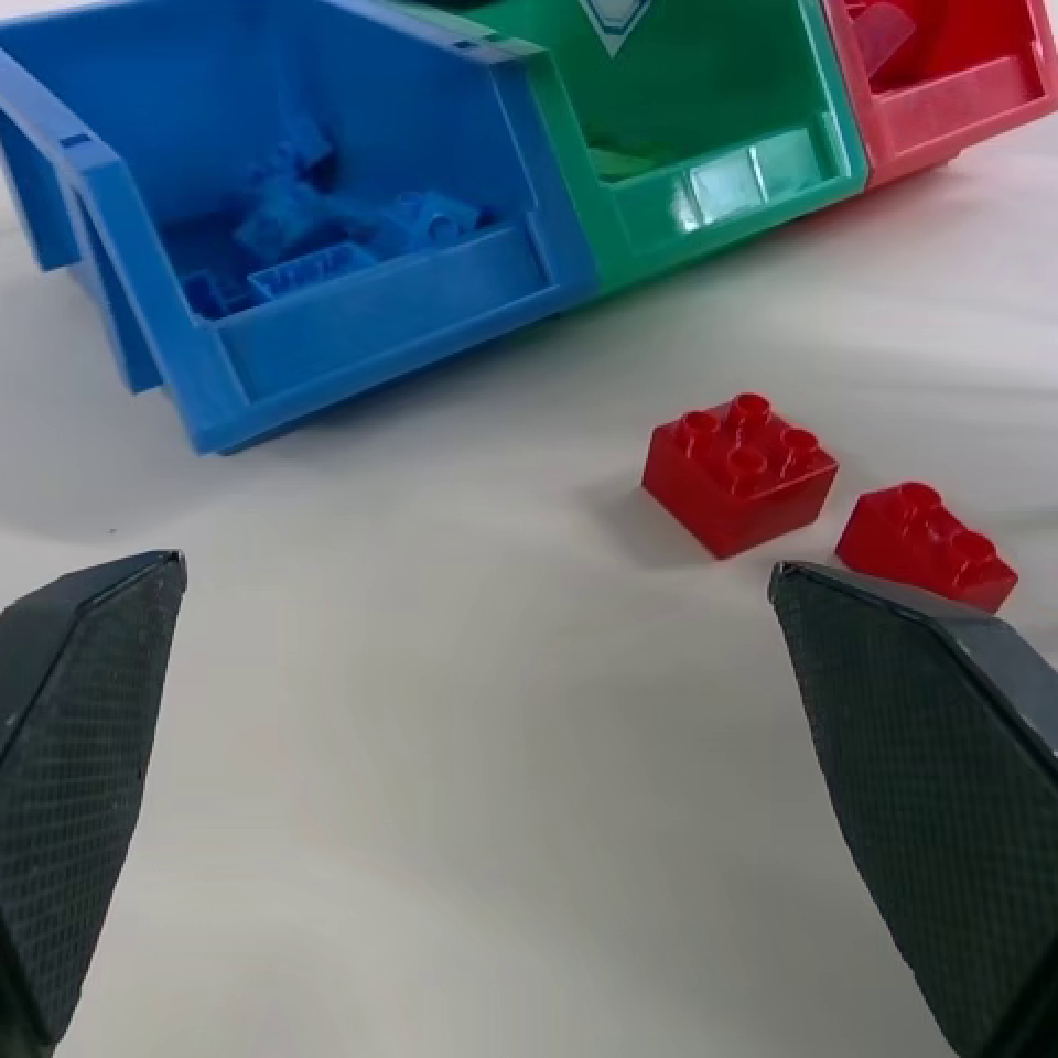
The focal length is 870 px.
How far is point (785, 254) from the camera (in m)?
0.32
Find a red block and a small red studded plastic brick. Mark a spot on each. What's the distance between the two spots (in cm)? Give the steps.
Red block: pixel (900, 538), depth ~ 20.1 cm
Small red studded plastic brick: pixel (735, 472), depth ~ 21.2 cm
Difference across the image ~ 3.8 cm
Depth difference = 21.2 - 20.1 = 1.1 cm
Total distance = sqrt(difference across the image**2 + depth difference**2) = sqrt(3.8**2 + 1.1**2) = 4.0 cm
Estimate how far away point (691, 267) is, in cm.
31.8
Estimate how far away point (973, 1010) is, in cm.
6.6
